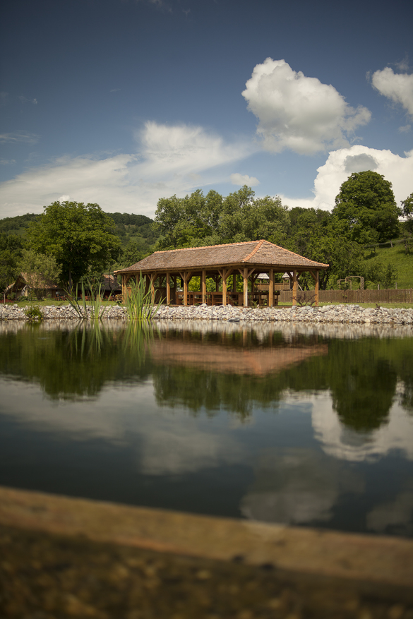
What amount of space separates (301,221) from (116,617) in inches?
2884

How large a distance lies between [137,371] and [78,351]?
328cm

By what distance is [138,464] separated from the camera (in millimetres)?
3287

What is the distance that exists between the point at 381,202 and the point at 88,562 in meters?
65.2

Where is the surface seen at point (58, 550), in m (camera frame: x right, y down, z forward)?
(-0.66, 1.07, 2.05)

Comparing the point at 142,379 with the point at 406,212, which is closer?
the point at 142,379

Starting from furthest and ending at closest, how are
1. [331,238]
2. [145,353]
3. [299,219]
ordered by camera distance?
1. [299,219]
2. [331,238]
3. [145,353]

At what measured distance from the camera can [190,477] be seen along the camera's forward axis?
120 inches

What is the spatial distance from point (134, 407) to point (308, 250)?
39284mm

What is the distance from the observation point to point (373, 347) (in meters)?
10.8

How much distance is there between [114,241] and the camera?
168 feet

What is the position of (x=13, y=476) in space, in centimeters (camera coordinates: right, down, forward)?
(-127, 110, 305)

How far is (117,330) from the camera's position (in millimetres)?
16656

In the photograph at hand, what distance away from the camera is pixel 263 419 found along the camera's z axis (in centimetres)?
451

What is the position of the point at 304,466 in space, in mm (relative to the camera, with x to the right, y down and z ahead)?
(691, 1109, 3258)

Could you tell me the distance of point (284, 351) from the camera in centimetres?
990

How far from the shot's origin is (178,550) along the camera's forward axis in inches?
77.2

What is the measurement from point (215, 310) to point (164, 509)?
22.6 metres

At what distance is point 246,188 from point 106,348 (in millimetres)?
50555

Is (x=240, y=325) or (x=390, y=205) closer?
(x=240, y=325)

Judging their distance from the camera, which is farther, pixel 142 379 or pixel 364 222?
pixel 364 222

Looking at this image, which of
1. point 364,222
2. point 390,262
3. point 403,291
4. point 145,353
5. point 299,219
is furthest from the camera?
point 299,219

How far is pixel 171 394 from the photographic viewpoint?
5.61 metres
